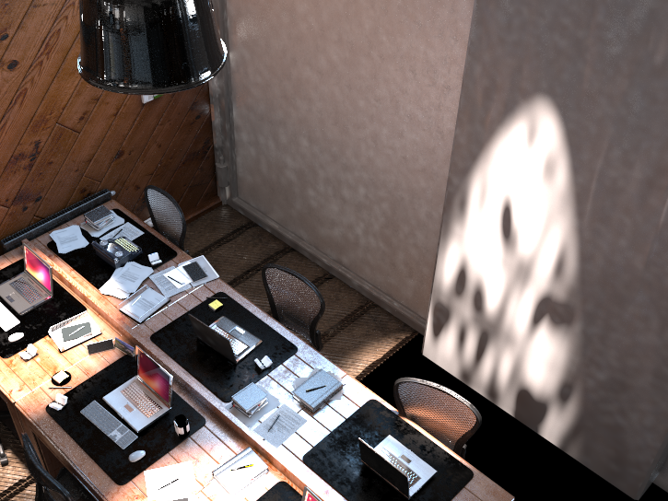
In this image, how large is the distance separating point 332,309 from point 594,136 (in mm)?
3184

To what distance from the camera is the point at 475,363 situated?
6.12 meters

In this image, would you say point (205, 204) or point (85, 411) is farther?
point (205, 204)

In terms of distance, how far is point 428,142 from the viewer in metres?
5.86

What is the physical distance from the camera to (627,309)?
16.0ft

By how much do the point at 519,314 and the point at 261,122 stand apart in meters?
2.95

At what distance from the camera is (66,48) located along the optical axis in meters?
6.07

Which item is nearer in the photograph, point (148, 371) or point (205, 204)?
point (148, 371)

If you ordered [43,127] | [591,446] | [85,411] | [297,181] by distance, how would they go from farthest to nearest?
[297,181]
[43,127]
[591,446]
[85,411]

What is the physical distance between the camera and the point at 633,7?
399 centimetres

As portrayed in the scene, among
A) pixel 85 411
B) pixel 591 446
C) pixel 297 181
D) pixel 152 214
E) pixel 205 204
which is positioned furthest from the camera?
pixel 205 204

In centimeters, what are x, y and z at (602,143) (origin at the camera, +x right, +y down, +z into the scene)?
(145, -58, 447)

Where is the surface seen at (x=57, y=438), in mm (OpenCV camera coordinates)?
(-1741, 1187, 5102)

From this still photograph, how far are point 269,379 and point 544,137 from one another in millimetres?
2378

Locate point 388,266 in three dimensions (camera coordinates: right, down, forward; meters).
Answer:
(0.46, 0.14, 6.87)

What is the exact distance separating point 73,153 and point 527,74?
3749 millimetres

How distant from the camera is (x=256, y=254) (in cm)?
761

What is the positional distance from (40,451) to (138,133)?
9.21ft

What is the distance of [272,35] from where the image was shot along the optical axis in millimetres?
6531

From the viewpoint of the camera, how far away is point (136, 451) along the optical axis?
500 cm

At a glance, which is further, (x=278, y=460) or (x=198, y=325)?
(x=198, y=325)

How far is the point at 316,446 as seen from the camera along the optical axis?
16.8 feet

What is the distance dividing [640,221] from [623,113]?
627 millimetres
